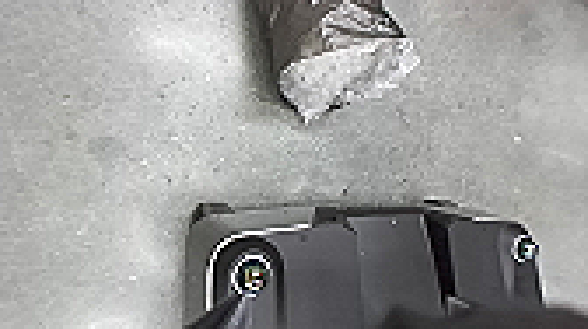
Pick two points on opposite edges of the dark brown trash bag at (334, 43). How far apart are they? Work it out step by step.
Actual size ≈ 23.5 cm
Edge pixels: (275, 64), (394, 22)
Size in pixels = √((394 − 275)² + (64 − 22)²) = 126 px
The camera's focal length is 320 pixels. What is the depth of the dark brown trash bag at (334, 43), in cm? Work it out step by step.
Depth = focal length × actual size / size in pixels = 320 × 23.5 / 126 = 59.7 cm
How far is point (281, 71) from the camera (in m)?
0.60
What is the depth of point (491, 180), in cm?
103.9
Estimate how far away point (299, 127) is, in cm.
78.2
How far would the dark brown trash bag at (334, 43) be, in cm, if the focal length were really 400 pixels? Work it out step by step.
Depth = focal length × actual size / size in pixels = 400 × 23.5 / 126 = 74.6 cm
